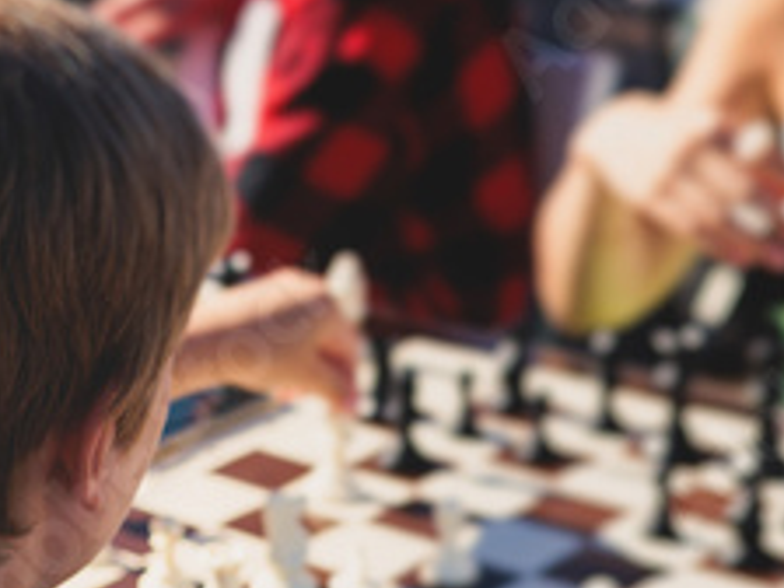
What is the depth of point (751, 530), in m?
1.843
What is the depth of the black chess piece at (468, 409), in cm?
208.4
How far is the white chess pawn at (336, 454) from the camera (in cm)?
190.1
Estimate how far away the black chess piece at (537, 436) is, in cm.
204.9
